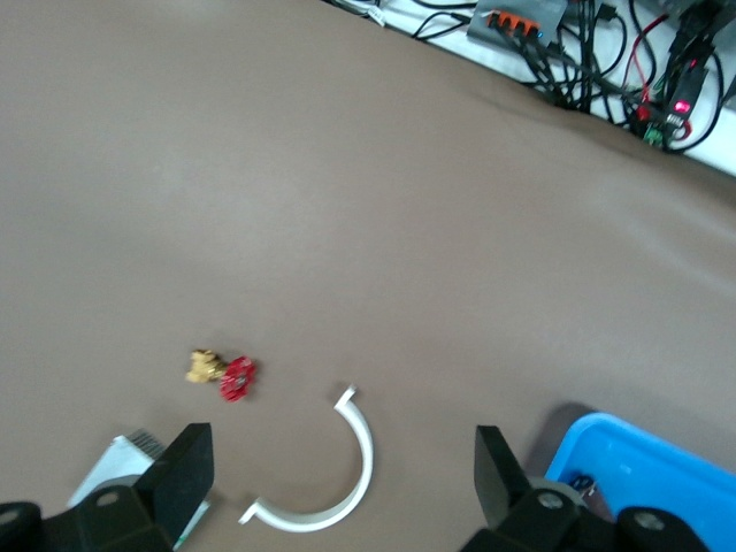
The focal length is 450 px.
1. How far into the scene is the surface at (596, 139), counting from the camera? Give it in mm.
516 mm or so.
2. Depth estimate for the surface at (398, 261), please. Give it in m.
Roughly 0.524 m.
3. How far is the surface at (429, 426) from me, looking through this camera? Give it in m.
Somewhere near 0.522 m.
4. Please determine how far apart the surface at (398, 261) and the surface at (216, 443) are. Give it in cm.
30.7 cm or so.
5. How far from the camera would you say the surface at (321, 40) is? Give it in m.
0.529 m.
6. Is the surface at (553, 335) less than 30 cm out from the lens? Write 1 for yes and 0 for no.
0
